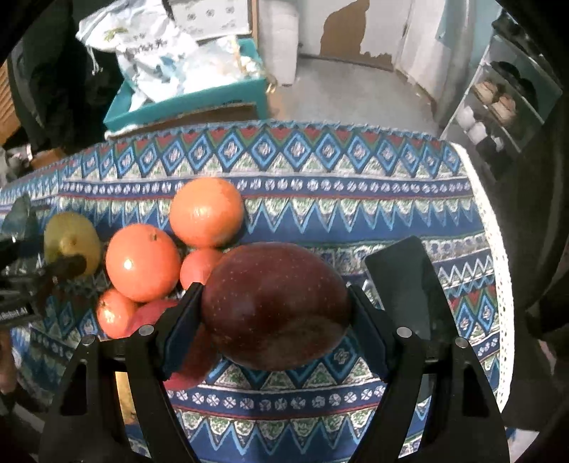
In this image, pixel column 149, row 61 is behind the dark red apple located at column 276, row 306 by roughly 9 in.
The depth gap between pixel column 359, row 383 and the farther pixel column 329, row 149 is 3 in.
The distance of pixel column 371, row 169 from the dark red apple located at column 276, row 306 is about 8 in.
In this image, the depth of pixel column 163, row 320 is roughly 3 in.
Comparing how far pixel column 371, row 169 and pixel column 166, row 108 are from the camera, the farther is pixel column 166, row 108.
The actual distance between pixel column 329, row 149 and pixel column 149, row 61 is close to 17 in.
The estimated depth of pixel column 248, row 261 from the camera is 4 in.
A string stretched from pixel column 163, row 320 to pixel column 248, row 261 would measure 2 in.
